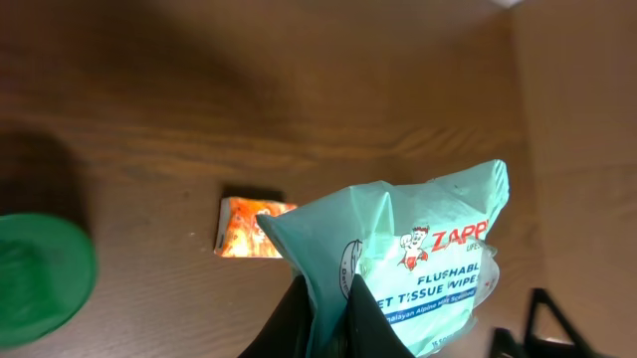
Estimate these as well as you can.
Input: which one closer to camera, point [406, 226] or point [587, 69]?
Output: point [406, 226]
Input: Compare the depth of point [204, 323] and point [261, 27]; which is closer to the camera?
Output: point [204, 323]
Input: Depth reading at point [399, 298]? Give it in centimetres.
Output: 10.6
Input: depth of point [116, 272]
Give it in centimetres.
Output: 25.1
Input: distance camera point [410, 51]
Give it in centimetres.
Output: 51.1
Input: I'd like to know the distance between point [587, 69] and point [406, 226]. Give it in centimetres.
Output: 84.1
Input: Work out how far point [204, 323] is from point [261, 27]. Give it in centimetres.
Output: 30.2
